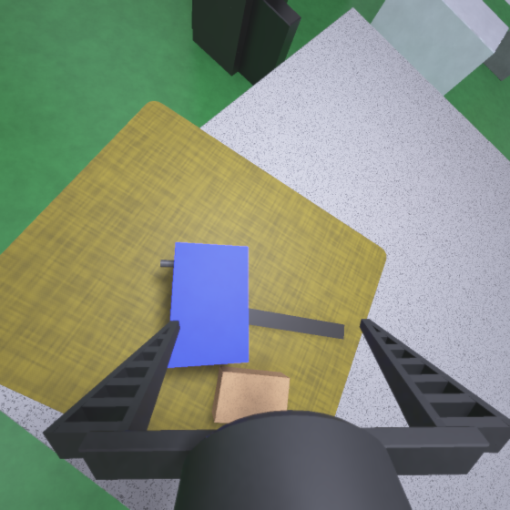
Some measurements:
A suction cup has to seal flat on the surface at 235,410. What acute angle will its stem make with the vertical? 0°
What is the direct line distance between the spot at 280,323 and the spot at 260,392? 3.6 inches
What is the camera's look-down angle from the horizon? 70°
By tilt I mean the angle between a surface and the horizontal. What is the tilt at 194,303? 0°
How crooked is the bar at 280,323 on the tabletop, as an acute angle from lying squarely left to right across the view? 9°
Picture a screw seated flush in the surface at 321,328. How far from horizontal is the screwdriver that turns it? 90°
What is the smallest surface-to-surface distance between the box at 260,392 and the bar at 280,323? 2.3 inches
